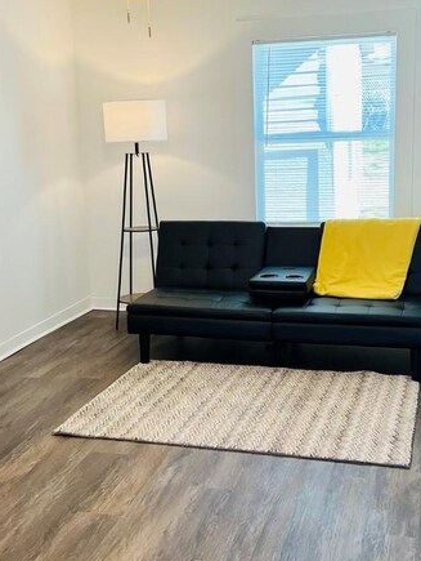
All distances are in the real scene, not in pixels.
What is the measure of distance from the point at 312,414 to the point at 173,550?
4.38ft

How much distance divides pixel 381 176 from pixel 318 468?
9.16 feet

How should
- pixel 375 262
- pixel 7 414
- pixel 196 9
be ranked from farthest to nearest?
1. pixel 196 9
2. pixel 375 262
3. pixel 7 414

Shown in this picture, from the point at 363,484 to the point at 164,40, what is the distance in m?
3.79

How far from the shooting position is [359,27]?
5.31 metres

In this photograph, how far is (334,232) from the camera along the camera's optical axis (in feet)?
16.1

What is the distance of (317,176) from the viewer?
5581 mm

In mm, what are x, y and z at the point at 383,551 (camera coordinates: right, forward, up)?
(597, 2637, -936)

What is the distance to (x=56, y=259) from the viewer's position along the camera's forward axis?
222 inches

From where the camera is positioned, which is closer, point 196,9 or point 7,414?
point 7,414

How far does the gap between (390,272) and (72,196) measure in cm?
254

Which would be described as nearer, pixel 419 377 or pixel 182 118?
pixel 419 377

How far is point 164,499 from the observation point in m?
3.04

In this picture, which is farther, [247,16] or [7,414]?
[247,16]

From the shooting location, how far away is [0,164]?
489 centimetres

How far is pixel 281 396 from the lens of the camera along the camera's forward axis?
410 centimetres

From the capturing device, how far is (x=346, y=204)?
5.57 meters

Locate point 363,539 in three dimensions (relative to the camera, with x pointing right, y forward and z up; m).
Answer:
(0.55, 2.72, -0.92)

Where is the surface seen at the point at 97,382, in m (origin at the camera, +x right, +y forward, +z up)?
(-0.66, 4.45, -0.60)

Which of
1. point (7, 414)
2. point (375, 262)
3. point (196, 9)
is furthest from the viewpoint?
point (196, 9)

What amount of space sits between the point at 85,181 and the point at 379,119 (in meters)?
2.29

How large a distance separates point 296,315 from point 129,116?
1.83m

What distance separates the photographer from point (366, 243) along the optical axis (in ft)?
15.7
